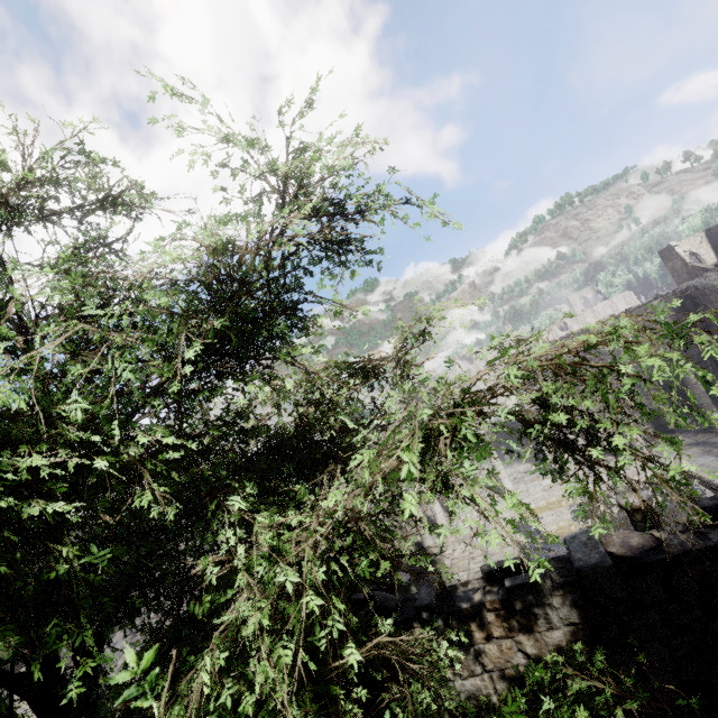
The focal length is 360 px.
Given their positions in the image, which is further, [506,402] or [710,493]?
[506,402]

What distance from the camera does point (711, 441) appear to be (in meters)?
17.0

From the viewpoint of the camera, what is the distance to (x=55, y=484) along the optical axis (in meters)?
2.17

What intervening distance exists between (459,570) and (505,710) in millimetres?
16535

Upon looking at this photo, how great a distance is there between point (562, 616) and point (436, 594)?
1.76 meters

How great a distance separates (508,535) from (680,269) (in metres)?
49.4

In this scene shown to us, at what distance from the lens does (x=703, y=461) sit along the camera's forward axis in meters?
14.9

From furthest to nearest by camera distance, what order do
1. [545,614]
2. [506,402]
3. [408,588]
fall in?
[506,402], [408,588], [545,614]

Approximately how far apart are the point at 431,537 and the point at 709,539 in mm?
12182

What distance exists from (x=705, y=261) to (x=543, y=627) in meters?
50.4

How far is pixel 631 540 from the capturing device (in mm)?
4973

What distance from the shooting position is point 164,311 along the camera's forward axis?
2832 mm

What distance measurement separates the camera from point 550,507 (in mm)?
17328

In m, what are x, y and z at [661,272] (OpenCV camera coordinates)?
(59.53, -17.12, 70.69)

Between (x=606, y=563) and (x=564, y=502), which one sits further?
(x=564, y=502)

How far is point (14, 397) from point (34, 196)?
269 cm

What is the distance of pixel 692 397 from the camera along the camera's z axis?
1993 millimetres

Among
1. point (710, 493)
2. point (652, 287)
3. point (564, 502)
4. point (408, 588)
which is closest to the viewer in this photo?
point (408, 588)

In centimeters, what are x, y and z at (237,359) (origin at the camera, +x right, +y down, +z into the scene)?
(-128, 1, 379)

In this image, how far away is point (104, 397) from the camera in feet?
8.94

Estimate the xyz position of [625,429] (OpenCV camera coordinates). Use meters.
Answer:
(1.49, 0.39, 2.01)

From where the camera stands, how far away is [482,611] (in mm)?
5328

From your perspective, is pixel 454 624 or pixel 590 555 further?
pixel 454 624
